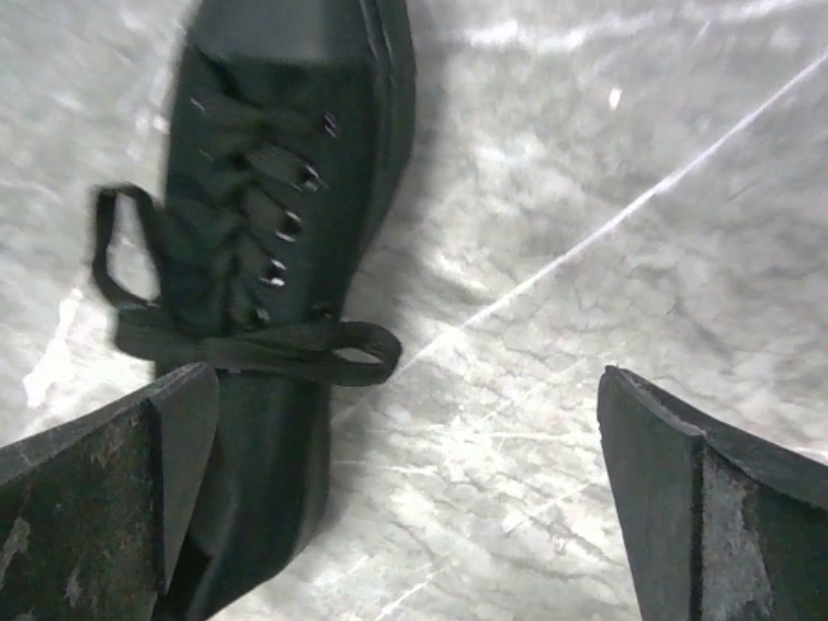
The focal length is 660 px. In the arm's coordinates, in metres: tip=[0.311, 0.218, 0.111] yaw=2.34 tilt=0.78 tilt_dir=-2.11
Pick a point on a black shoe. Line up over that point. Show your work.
Black shoe: at (293, 115)
Where the gripper would land: (486, 318)
Offset right in the image ≈ -0.053 m
Offset up in the image ≈ 0.069 m
Image right, in the arm's axes = (cos(yaw), sin(yaw)) = (cos(2.34), sin(2.34)) = (-0.696, 0.718)
Image up, in the arm's axes = (-sin(yaw), cos(yaw)) = (-0.718, -0.696)
Move = offset right × image right + offset up × image up = -0.053 × (-0.696, 0.718) + 0.069 × (-0.718, -0.696) = (-0.013, -0.086) m
New position = tip + move = (0.311, 0.218) + (-0.013, -0.086) = (0.298, 0.132) m
Length of the move = √((-0.013)² + (-0.086)²) = 0.087 m
Lined up to begin with (within 0.02 m)? 0.087 ≥ 0.02, so no
